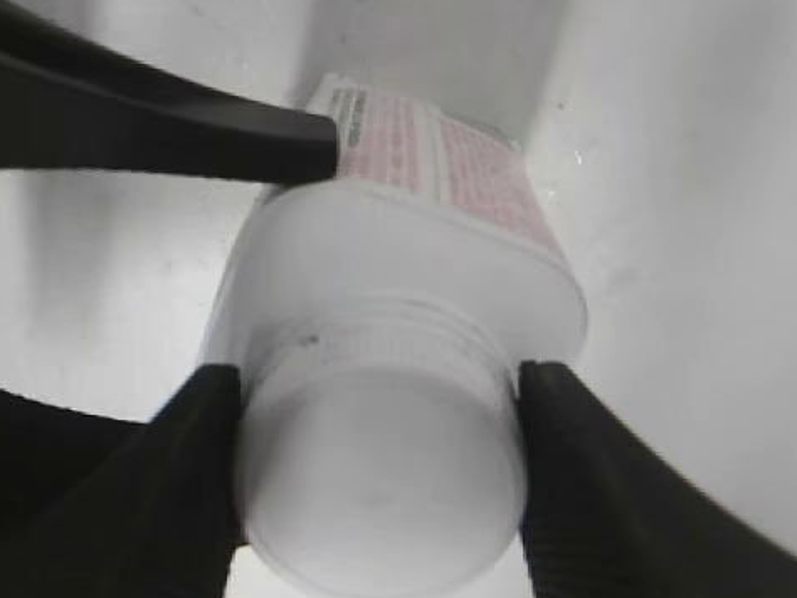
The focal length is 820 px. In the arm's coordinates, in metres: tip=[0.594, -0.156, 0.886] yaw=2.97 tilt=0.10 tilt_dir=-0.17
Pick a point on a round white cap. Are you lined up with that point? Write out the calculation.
Round white cap: at (379, 477)
Going straight down, the gripper lands at: (382, 427)
Offset right in the image: about 0.001 m
Offset up in the image: about 0.004 m
Image right, in the arm's axes = (cos(yaw), sin(yaw)) = (cos(2.97), sin(2.97)) = (-0.985, 0.171)
Image up, in the arm's axes = (-sin(yaw), cos(yaw)) = (-0.171, -0.985)
Move = offset right * image right + offset up * image up = 0.001 * (-0.985, 0.171) + 0.004 * (-0.171, -0.985) = (-0.002, -0.004) m
Goal = tip + move = (0.594, -0.156) + (-0.002, -0.004) = (0.592, -0.160) m
Distance to move = sqrt((-0.002)^2 + (-0.004)^2) = 0.004 m
Lined up (within 0.02 m)? 0.004 < 0.02, so yes
